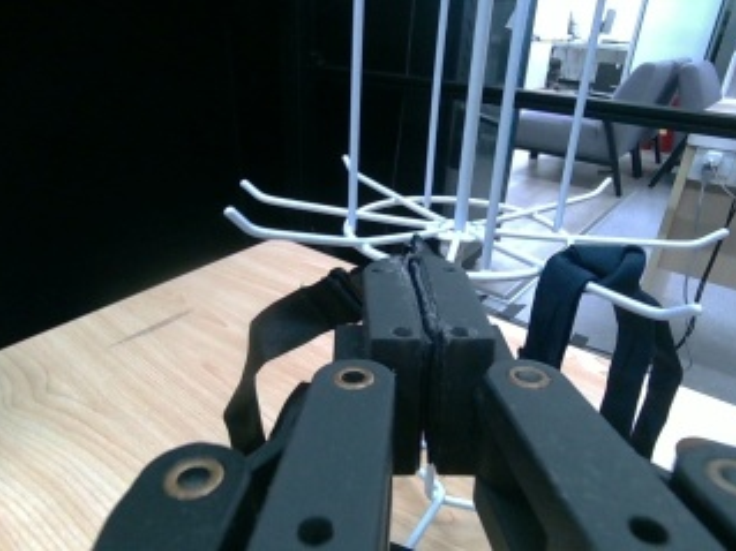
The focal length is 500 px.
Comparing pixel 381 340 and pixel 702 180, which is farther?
pixel 702 180

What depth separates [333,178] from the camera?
1.529 meters

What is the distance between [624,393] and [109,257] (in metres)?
1.170

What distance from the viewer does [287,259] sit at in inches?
25.67

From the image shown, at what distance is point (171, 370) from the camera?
446 millimetres

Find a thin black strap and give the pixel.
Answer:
(264, 344)

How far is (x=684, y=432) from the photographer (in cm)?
39.7

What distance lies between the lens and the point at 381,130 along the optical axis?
54.48 inches

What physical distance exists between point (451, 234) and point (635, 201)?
3.081m

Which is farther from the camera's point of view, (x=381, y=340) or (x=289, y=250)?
(x=289, y=250)

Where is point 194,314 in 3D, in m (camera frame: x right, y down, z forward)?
(-0.182, 0.041, 0.528)

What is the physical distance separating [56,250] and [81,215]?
3.43 inches

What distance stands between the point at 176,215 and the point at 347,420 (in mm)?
1289

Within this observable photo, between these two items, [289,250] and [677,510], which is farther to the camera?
[289,250]

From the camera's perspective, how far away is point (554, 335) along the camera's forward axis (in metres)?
0.179

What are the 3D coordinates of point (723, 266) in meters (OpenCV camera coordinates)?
(0.920, -0.024, 1.285)

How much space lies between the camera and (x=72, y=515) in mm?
318

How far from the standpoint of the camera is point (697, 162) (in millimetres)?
1218
